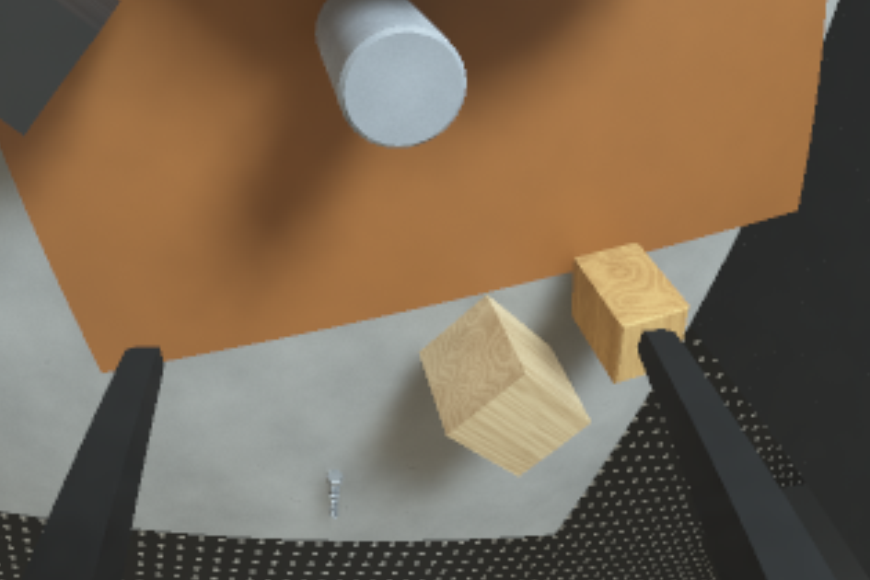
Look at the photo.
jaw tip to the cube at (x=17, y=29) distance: 142 millimetres
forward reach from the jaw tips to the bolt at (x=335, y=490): 131 millimetres
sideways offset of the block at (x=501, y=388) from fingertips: 52 millimetres to the right
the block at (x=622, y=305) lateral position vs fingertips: 103 millimetres to the right
